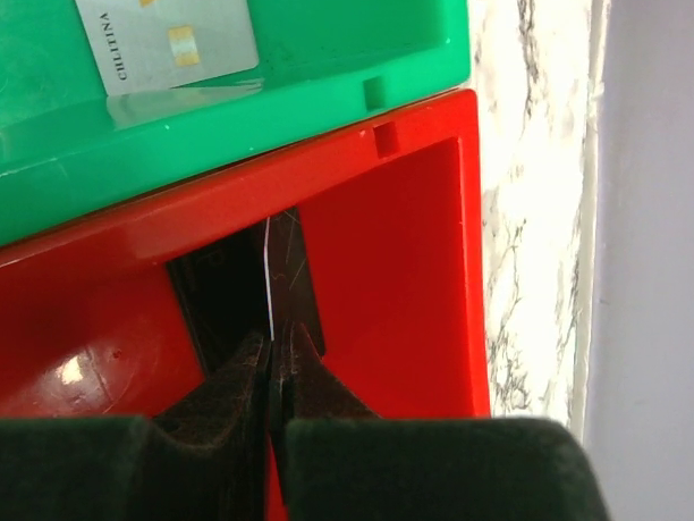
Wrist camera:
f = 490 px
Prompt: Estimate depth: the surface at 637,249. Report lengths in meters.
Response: 0.393 m.

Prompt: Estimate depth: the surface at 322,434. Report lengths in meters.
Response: 0.033 m.

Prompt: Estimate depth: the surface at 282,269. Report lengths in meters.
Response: 0.184 m.

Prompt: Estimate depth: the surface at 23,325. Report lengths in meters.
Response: 0.131 m.

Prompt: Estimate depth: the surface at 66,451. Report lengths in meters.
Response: 0.030 m.

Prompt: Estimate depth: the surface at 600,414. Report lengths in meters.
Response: 0.464 m.

